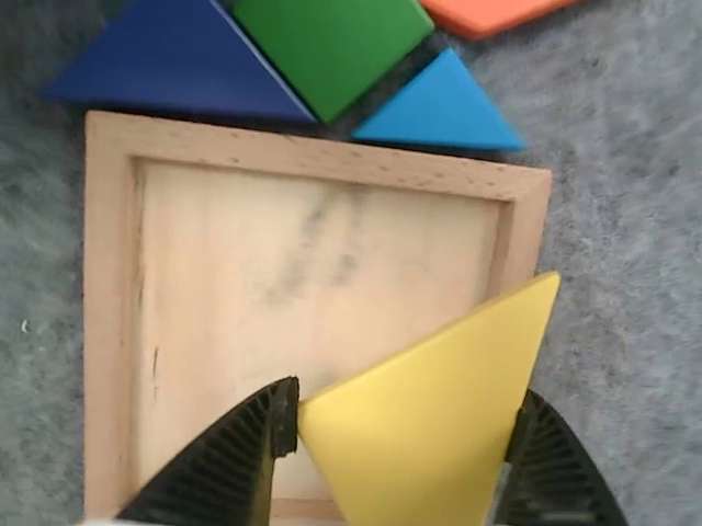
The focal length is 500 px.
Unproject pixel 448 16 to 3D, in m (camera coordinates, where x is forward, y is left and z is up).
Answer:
(0.120, -0.025, 0.058)

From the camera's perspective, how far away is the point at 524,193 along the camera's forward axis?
14.0cm

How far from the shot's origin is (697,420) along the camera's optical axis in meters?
0.197

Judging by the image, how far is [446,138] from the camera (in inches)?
5.13

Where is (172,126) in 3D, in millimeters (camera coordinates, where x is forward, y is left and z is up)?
(121, 42, 32)

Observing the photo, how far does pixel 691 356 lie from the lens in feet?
0.598

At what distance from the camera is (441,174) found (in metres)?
0.134

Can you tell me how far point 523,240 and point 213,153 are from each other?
0.090 metres

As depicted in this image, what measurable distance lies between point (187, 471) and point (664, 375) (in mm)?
176

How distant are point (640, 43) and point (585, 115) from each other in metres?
0.023

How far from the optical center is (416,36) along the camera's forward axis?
0.117 m

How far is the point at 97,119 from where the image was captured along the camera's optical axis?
4.64 inches

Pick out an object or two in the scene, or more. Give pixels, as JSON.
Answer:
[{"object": "yellow triangle", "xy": [439, 393]}]

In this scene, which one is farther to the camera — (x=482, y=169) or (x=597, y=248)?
(x=597, y=248)

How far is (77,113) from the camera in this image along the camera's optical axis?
0.119 metres

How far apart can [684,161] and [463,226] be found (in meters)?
0.071

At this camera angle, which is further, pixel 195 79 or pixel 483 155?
pixel 483 155

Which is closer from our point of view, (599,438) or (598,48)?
(598,48)
